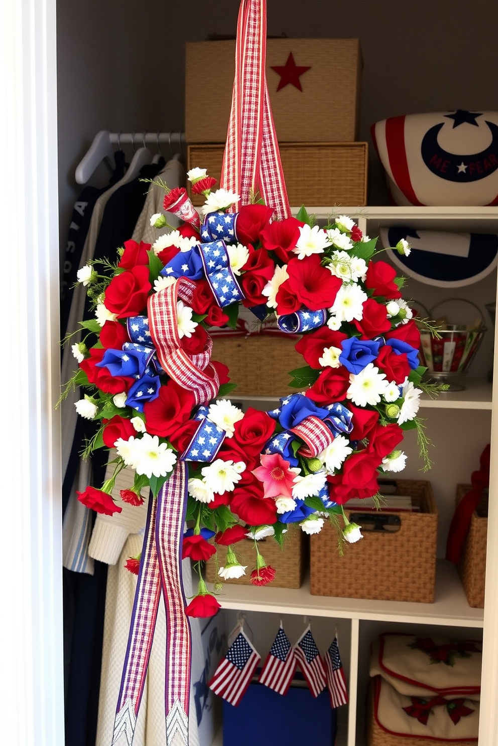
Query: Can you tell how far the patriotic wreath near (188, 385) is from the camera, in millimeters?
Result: about 1517 mm
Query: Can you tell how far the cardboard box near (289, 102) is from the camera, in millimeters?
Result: about 2273 mm
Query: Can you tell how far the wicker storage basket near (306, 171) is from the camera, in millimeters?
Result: about 2293 mm
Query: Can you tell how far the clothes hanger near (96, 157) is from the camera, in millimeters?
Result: about 2383 mm
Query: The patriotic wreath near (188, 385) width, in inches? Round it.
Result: about 22 in
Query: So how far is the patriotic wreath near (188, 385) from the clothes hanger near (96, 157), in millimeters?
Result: about 1023 mm
